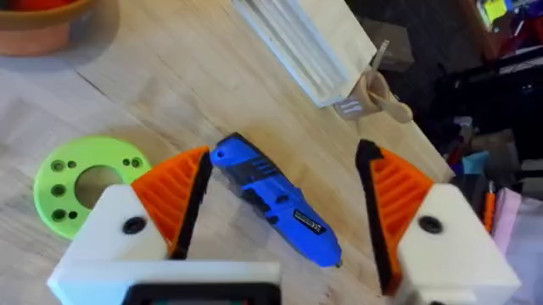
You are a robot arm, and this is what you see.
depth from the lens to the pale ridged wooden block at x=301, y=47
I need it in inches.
15.9
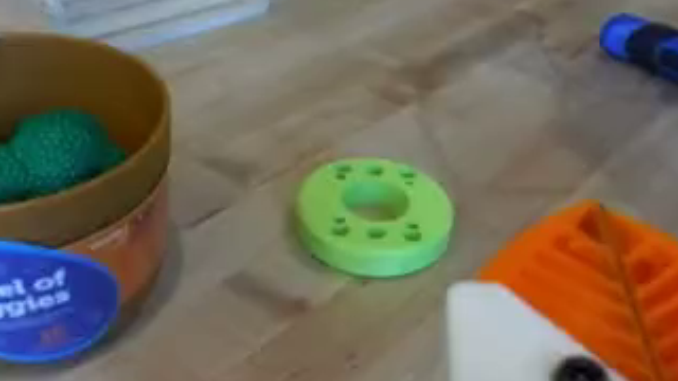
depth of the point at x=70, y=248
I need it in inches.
12.1
